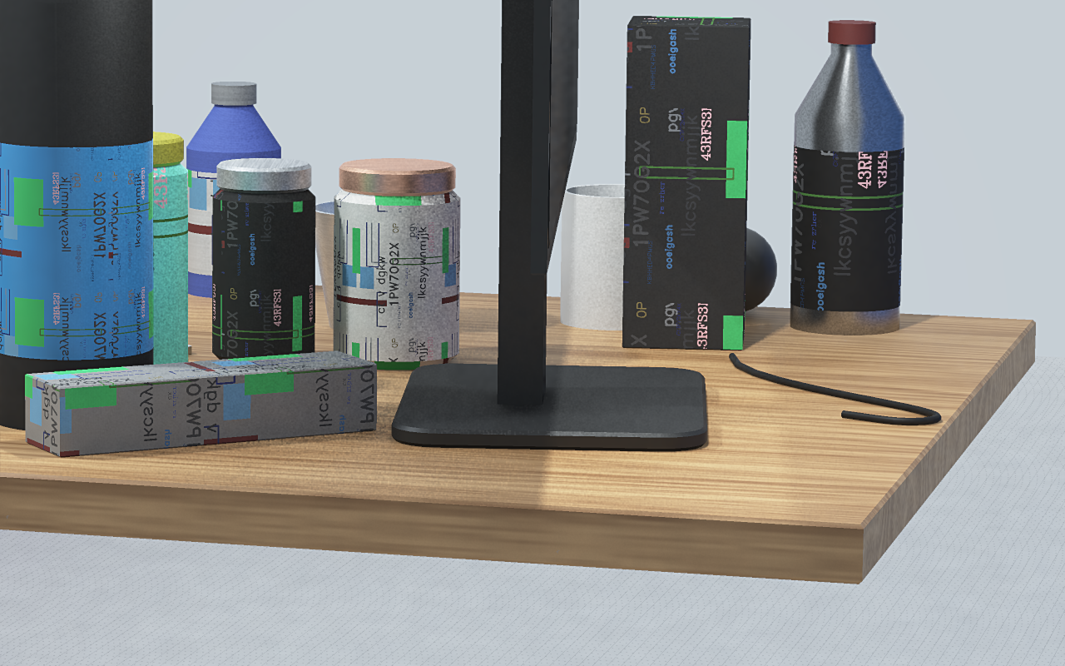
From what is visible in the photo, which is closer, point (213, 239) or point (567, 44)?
point (567, 44)

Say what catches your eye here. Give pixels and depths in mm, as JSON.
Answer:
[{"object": "jar", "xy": [263, 259], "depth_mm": 2435}, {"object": "monitor", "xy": [522, 377], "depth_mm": 2280}]

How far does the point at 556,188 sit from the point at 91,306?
0.28 metres

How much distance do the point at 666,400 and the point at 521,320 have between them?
96mm

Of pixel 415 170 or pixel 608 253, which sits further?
pixel 608 253

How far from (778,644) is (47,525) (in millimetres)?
2776

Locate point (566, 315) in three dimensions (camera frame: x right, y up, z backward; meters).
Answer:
(0.021, 0.011, -2.631)

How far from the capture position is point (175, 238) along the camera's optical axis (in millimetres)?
2347

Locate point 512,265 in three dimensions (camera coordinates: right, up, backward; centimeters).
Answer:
(-1.1, 3.7, -227.0)

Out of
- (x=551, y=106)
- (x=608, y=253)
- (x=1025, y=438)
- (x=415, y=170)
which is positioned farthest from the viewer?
(x=1025, y=438)

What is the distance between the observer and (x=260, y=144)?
2.72 m

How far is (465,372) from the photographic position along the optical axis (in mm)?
2386

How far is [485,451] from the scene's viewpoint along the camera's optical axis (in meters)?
2.20

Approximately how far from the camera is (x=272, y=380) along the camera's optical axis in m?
2.22

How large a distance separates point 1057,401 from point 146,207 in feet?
14.38

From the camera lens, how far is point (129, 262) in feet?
7.33

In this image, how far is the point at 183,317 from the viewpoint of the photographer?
7.748 feet

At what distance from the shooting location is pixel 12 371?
2240mm
